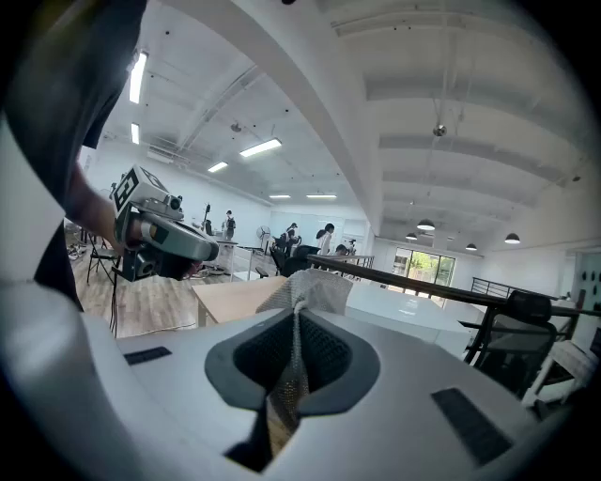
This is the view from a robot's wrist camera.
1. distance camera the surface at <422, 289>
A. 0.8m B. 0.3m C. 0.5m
A
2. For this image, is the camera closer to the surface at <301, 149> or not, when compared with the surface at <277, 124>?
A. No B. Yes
A
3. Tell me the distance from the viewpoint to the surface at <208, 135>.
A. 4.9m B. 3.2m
B
